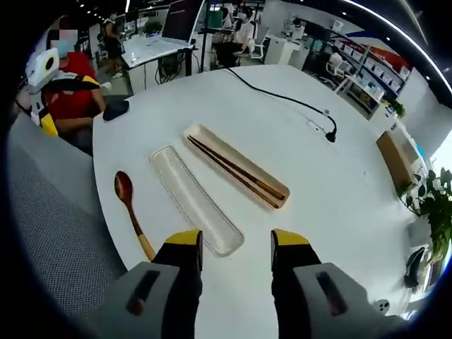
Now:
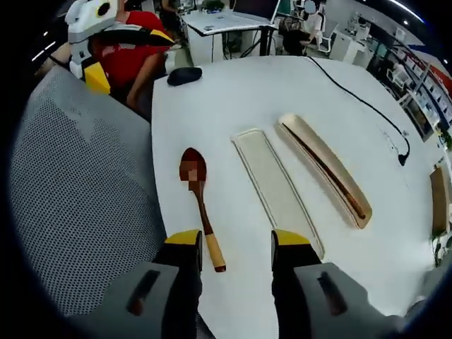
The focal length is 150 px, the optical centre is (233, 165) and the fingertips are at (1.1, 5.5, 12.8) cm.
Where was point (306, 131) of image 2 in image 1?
[210, 137]
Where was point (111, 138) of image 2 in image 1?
[63, 171]
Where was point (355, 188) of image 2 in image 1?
[265, 175]
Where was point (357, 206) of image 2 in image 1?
[271, 190]
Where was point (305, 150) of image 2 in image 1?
[208, 155]
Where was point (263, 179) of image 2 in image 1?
[174, 184]
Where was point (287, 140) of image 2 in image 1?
[192, 149]
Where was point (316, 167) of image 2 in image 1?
[218, 166]
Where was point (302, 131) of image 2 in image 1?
[206, 138]
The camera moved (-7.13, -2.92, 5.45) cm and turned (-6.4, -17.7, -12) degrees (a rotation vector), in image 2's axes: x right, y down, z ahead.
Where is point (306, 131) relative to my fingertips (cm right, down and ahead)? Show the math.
Same point in image 1: (210, 137)
Lens distortion: too large to triangulate
Depth by eye ≈ 24.4 cm
Right of the camera ≈ 13.4 cm
Down from the camera ≈ -6.2 cm
From the fingertips = (right, down, depth) - fingertips = (13.4, -6.2, 24.4) - (1.1, 5.5, 12.8) = (12.3, -11.7, 11.6) cm
Between the fingers? no
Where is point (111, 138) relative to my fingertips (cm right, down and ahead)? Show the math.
Same point in image 1: (63, 171)
Lens distortion: too large to triangulate
Depth by eye ≈ 17.6 cm
Right of the camera ≈ -19.2 cm
Down from the camera ≈ -4.3 cm
From the fingertips = (right, down, depth) - fingertips = (-19.2, -4.3, 17.6) - (1.1, 5.5, 12.8) = (-20.3, -9.8, 4.8) cm
Between the fingers? no
